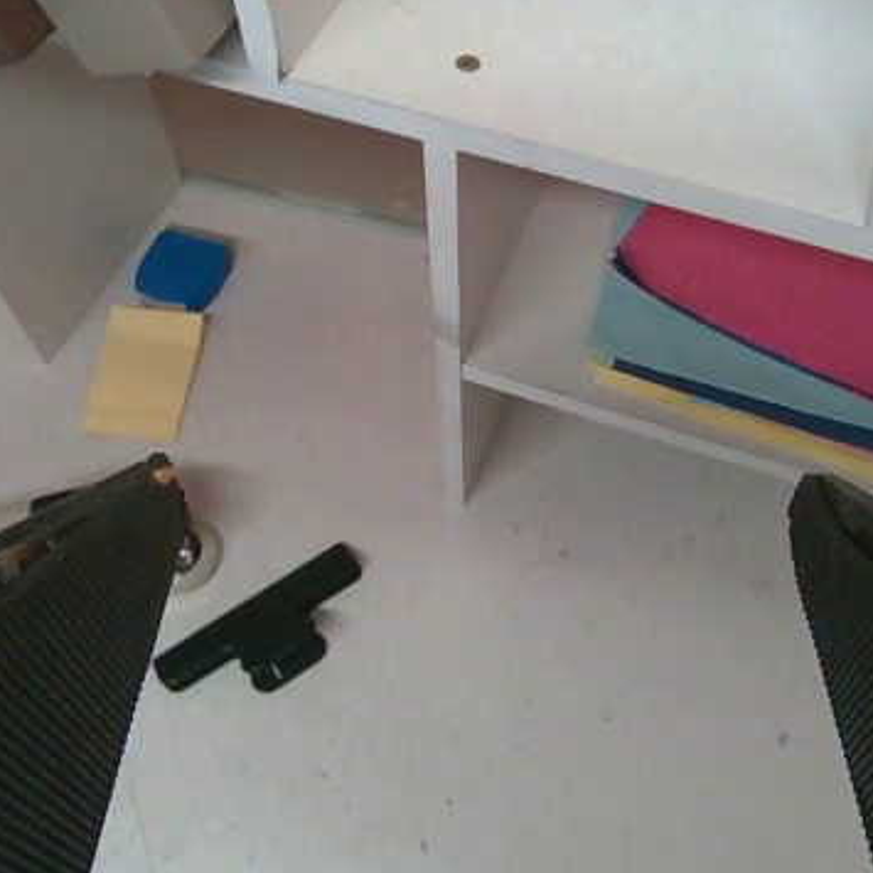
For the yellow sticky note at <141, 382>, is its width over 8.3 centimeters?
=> no
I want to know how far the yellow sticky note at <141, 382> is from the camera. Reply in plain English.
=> Depth: 52 centimeters.
